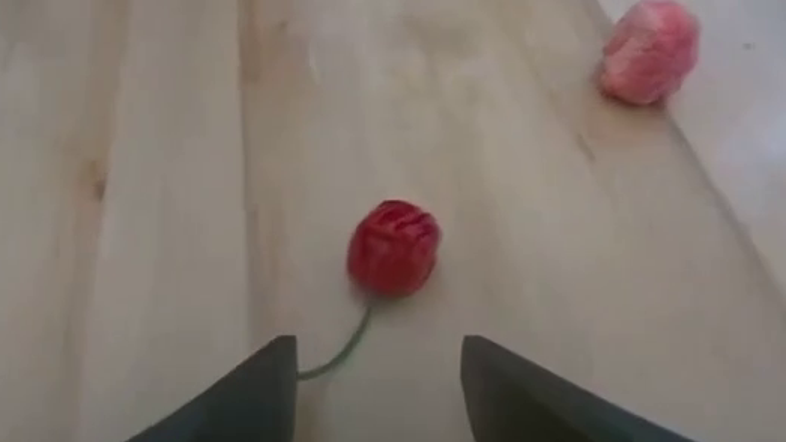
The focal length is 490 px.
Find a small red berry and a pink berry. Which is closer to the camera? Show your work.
Small red berry: pixel (393, 245), depth ≈ 12.3 cm
Pink berry: pixel (646, 50), depth ≈ 14.6 cm
Compare the depths: 12.3 < 14.6
Closer: small red berry
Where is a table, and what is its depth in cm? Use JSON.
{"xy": [42, 220], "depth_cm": 15.4}
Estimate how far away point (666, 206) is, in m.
0.139
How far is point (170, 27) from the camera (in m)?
0.197
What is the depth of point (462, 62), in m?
0.174
